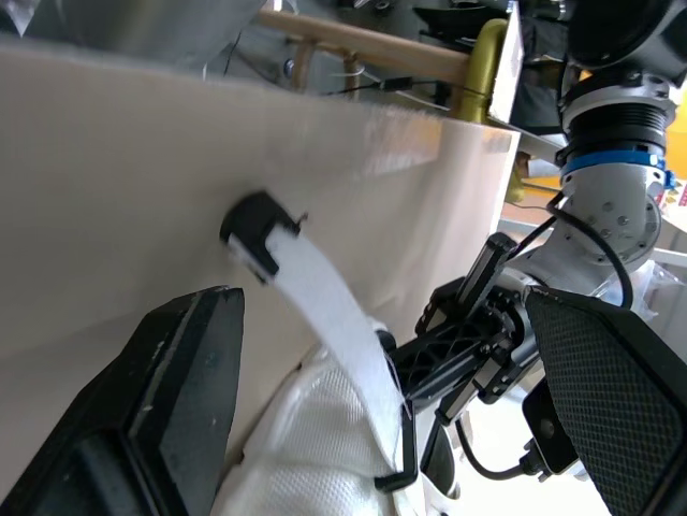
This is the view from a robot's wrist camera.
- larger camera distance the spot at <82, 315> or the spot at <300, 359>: spot at <300, 359>
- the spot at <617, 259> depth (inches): 9.3
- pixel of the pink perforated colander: No pink perforated colander in view
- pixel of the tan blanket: Not found
